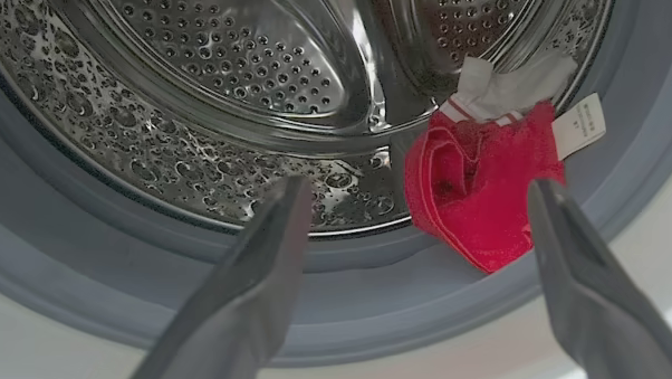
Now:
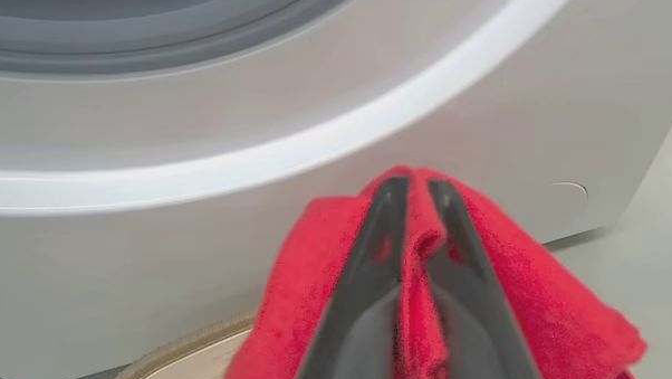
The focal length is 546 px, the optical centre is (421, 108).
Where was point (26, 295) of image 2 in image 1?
out of view
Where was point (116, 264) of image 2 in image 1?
out of view
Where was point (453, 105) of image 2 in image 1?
out of view
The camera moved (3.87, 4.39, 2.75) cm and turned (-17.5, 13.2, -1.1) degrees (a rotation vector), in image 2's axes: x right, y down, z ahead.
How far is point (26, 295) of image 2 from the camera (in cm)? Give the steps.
Same point in image 1: out of view, so can't triangulate
Estimated depth ≈ 28.3 cm
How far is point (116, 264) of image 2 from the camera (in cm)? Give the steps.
Same point in image 1: out of view, so can't triangulate
Estimated depth ≈ 28.6 cm
